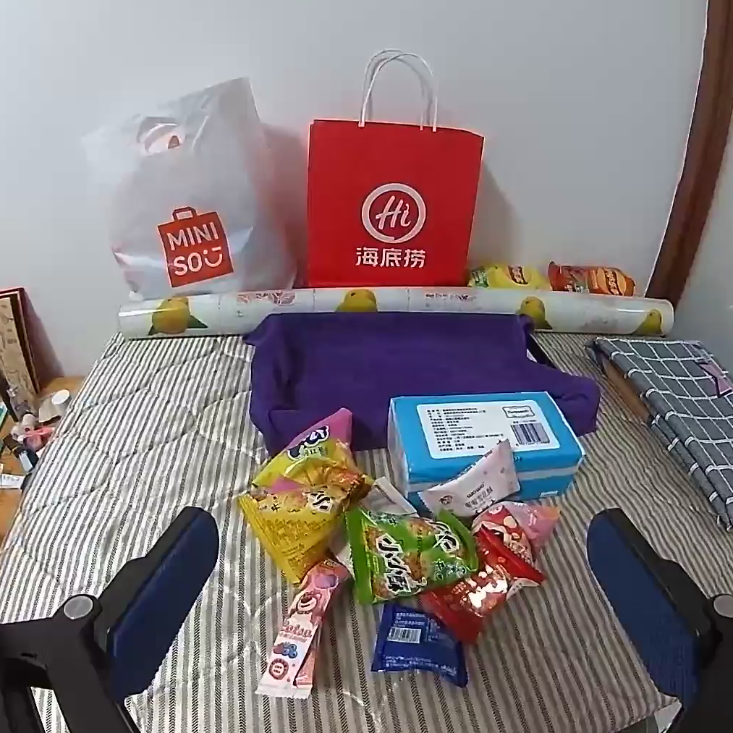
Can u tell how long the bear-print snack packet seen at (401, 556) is Best guess, 3.1 in.
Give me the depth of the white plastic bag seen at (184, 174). Depth: 17.1 in.
